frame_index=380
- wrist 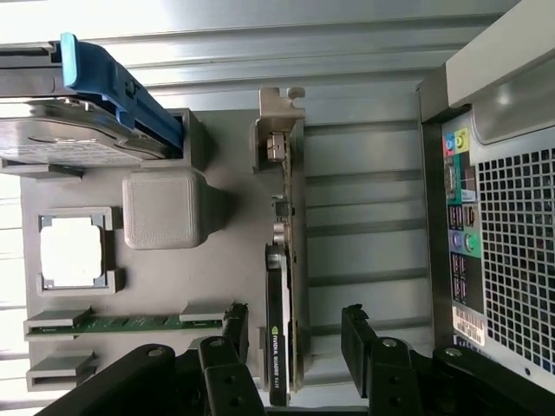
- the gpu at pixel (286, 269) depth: 19 cm
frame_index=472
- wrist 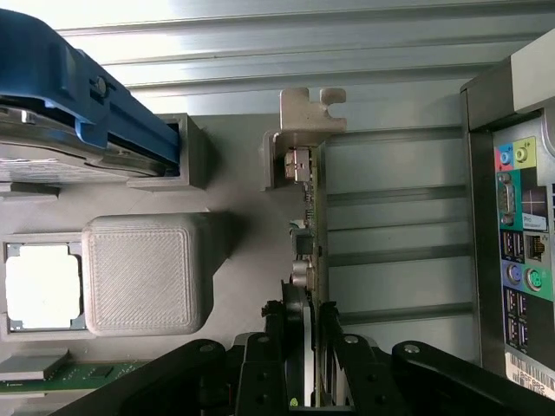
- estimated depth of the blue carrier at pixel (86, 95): 9 cm
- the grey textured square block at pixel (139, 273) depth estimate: 8 cm
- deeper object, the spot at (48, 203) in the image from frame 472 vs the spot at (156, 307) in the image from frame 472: The spot at (48, 203) in the image from frame 472
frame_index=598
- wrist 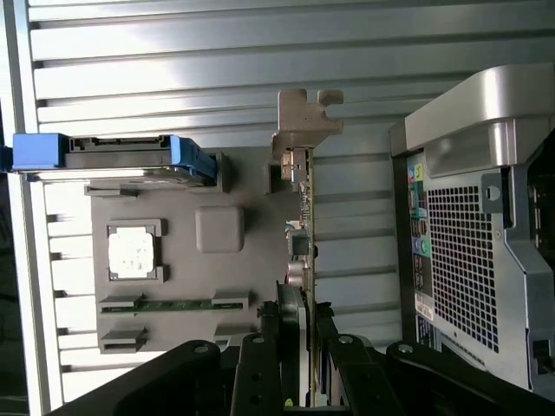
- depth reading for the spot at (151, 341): 35 cm
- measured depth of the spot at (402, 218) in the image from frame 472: 23 cm
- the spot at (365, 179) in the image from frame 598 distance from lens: 36 cm
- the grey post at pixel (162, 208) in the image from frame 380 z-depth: 12 cm
